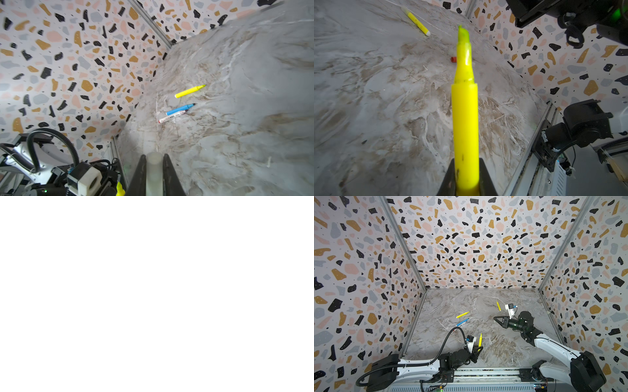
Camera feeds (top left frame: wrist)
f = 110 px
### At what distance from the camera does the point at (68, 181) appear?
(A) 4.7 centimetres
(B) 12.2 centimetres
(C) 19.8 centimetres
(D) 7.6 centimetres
C

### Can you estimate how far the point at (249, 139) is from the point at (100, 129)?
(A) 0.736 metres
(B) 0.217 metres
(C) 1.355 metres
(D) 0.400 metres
A

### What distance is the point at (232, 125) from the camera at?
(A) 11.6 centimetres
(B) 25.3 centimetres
B

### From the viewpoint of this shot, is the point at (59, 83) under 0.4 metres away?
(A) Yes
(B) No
B

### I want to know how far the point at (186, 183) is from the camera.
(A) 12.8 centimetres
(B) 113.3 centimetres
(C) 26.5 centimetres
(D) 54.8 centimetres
C

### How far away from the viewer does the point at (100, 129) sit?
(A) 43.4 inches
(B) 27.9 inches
B

